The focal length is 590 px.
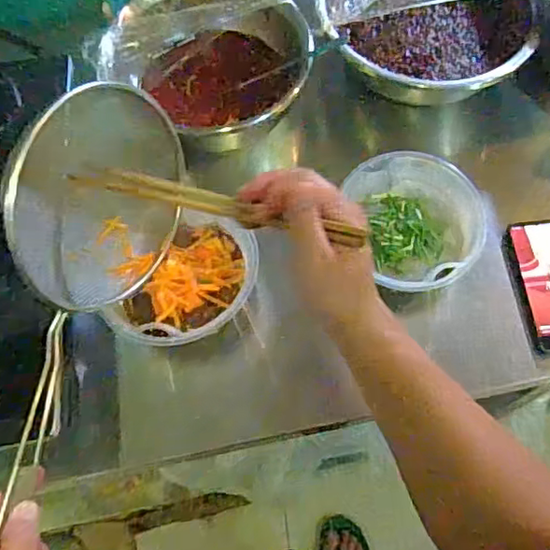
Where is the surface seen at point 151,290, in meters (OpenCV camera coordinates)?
(-0.125, 0.014, 0.640)

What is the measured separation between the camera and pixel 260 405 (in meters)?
0.785

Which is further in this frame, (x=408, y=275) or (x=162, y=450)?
(x=162, y=450)

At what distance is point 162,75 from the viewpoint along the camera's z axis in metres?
0.769

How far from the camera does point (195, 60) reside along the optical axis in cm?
77.7

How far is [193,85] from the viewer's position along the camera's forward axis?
78.9 centimetres

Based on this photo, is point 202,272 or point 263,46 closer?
point 202,272

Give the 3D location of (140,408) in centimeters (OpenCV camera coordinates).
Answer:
(-16.1, 16.0, 78.7)

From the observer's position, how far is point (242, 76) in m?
0.799

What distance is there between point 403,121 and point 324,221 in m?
0.522

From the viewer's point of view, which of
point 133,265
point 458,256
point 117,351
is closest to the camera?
point 133,265

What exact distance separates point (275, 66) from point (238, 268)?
12.41 inches

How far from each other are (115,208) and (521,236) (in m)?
0.470

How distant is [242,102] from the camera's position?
81.0cm

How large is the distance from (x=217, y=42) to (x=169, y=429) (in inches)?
19.83

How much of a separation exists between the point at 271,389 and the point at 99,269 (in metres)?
0.305

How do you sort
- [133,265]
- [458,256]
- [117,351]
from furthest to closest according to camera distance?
[117,351] → [458,256] → [133,265]

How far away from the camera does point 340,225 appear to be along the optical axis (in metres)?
0.428

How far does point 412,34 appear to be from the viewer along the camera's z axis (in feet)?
2.532

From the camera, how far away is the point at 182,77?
780mm

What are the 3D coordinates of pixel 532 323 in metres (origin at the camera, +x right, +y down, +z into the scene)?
(0.297, 0.057, 0.659)

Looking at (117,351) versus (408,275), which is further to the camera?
(117,351)

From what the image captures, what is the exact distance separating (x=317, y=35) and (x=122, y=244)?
37.5 cm
